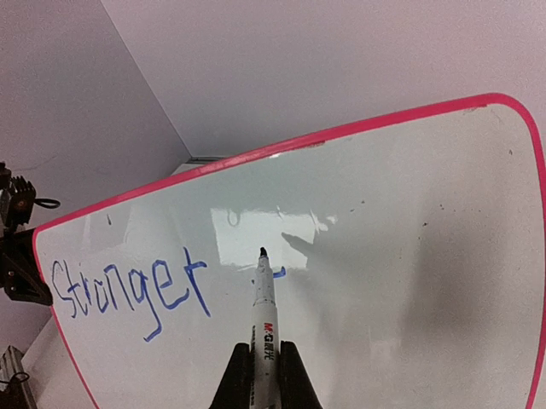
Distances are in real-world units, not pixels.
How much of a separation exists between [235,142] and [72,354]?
0.595 m

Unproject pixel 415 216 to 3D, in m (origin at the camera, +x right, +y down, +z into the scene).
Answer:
(0.073, 0.006, 0.133)

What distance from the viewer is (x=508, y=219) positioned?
4.56 inches

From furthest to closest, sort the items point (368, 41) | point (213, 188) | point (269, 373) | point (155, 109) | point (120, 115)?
point (155, 109), point (120, 115), point (368, 41), point (213, 188), point (269, 373)

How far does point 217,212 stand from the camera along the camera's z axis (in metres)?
0.166

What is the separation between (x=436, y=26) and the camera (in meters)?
0.300

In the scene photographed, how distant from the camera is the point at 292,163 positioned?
15.0cm

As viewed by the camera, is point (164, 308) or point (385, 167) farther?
point (164, 308)

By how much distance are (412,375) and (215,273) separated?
135 millimetres

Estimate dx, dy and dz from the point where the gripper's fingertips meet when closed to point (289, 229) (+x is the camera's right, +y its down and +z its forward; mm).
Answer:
(10, -38, 60)

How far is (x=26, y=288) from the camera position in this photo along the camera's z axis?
248 millimetres

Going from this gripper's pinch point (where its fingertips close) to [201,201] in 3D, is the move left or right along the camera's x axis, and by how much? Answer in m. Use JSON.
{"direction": "left", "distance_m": 0.040}

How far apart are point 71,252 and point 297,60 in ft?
1.454

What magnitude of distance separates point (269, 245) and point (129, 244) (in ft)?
0.342

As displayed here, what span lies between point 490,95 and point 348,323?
14.4cm

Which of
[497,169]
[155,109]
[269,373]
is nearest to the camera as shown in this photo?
[269,373]

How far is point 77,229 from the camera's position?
210 mm

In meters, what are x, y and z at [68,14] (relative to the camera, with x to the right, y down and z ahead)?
(-0.489, -0.469, 0.505)

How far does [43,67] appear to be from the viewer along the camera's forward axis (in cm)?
49.3

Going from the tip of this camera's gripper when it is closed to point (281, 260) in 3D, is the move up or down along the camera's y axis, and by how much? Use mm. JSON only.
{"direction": "up", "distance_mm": 21}

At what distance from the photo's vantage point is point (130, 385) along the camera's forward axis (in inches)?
8.46

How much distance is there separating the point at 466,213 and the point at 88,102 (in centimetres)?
76.8

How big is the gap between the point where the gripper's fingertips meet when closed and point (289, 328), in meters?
0.070

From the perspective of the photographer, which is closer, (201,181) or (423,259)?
(423,259)

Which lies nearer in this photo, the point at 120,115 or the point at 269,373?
the point at 269,373

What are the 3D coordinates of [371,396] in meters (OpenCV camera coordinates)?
(0.064, 0.118, 0.147)

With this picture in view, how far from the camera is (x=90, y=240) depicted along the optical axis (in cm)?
20.6
